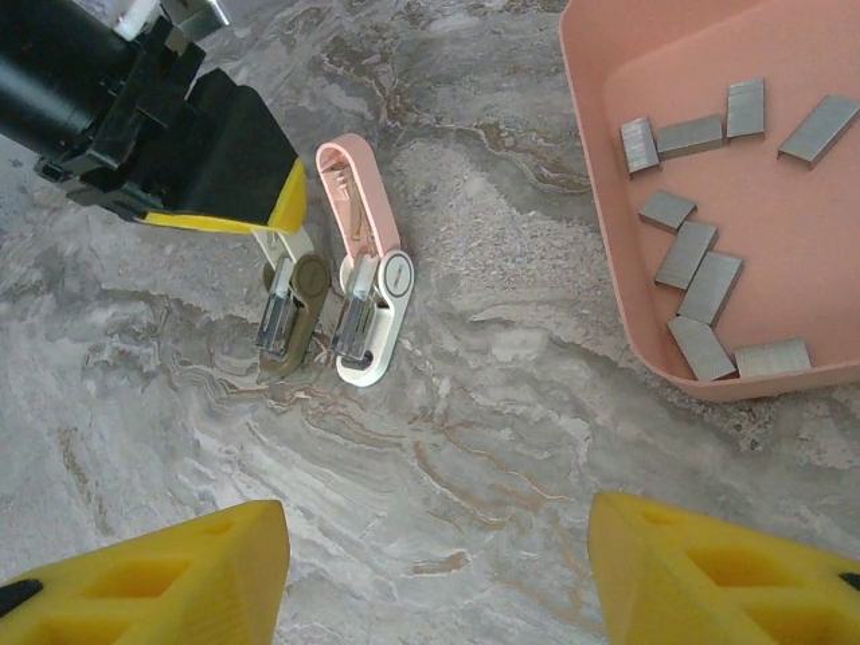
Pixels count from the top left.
- What's the horizontal offset of the salmon tray at pixel x=597, y=174 from the tool tip in this view?
A. 5.8 cm to the right
B. 5.8 cm to the left
- A. 5.8 cm to the right
- What's the horizontal offset of the stapler at pixel x=372, y=288 from the tool tip in this view?
A. 2.8 cm to the left
B. 2.8 cm to the right
- A. 2.8 cm to the left
- what's the forward distance to the salmon tray at pixel x=597, y=174 from the fingertips along the approach axis
A. 45.9 cm
B. 6.3 cm
C. 12.2 cm
D. 23.6 cm
- C. 12.2 cm
- How far up or down in the gripper frame must the TCP shift to be aligned with the salmon tray at pixel x=597, y=174?
A. 4.0 cm up
B. 4.0 cm down
- A. 4.0 cm up
